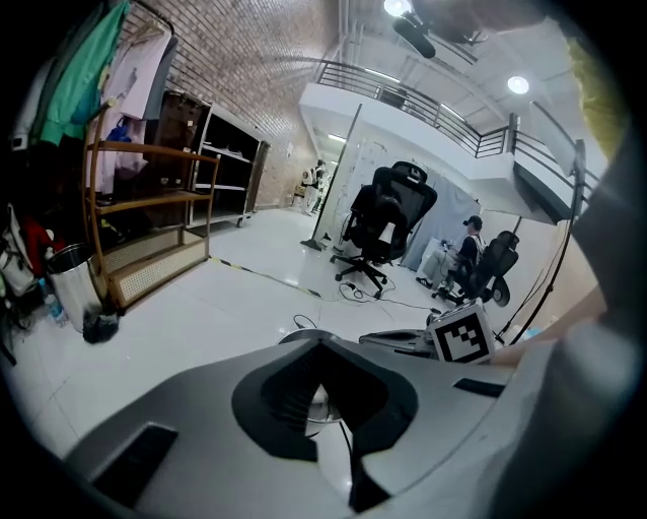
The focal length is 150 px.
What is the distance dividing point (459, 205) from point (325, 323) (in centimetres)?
248.9

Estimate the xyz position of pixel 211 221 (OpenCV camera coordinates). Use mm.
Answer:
(-883, -296, 1036)

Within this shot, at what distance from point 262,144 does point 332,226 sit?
1.334 metres

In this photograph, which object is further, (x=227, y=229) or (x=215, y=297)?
(x=227, y=229)

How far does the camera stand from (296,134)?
254.6cm

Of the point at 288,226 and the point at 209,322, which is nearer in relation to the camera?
the point at 209,322

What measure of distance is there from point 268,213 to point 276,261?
5.503 ft

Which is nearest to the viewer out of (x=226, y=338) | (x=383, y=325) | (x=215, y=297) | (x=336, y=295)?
(x=226, y=338)

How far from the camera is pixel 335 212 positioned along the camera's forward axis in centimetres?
205.4

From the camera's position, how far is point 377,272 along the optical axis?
4.491 ft

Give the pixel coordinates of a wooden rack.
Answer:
(152,239)

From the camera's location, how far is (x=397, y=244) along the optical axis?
1.067 meters

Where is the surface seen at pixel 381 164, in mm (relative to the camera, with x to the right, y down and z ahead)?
(761, -1250, 1743)

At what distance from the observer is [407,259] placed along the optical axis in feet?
7.017

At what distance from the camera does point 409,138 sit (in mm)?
1853

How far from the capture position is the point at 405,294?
1.378 metres

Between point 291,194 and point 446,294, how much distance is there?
12.506 ft

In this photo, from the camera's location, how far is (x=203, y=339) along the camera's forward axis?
440 millimetres
